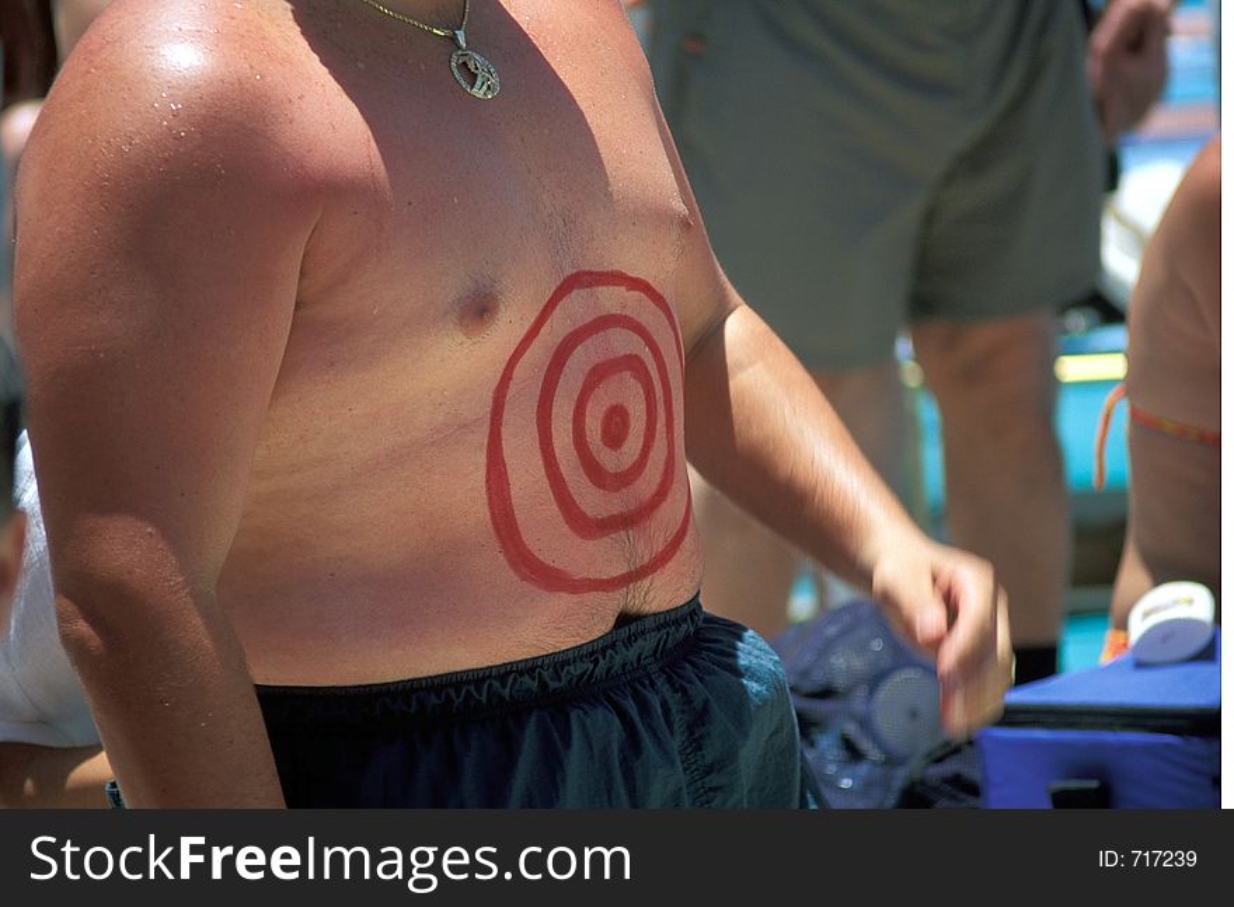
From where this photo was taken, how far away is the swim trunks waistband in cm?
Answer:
Maybe 192 cm.
